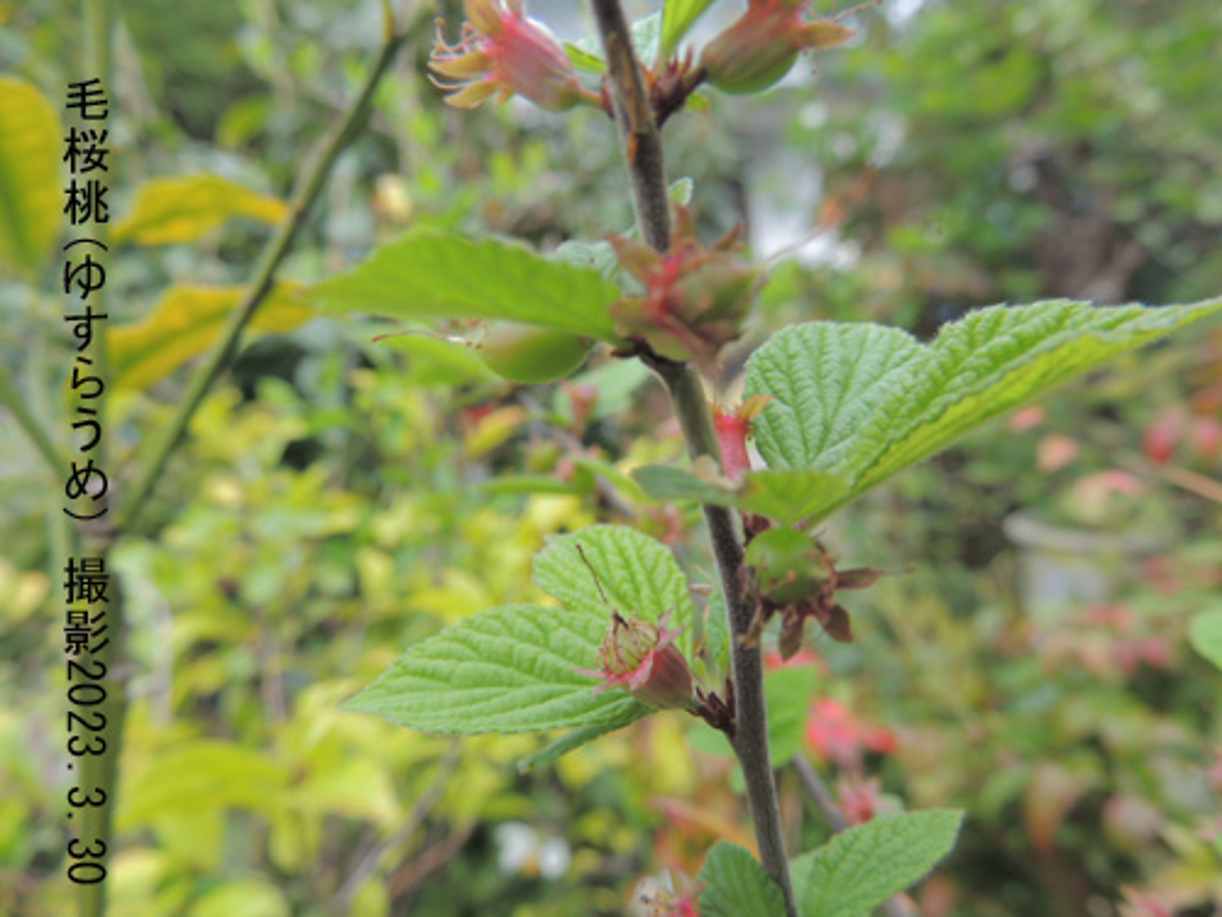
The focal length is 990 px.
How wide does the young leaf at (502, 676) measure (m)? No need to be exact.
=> Maybe 0.01 m.
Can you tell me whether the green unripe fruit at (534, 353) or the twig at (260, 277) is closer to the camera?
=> The nearer one is the green unripe fruit.
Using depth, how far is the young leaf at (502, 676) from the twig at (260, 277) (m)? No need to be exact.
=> ~0.09 m
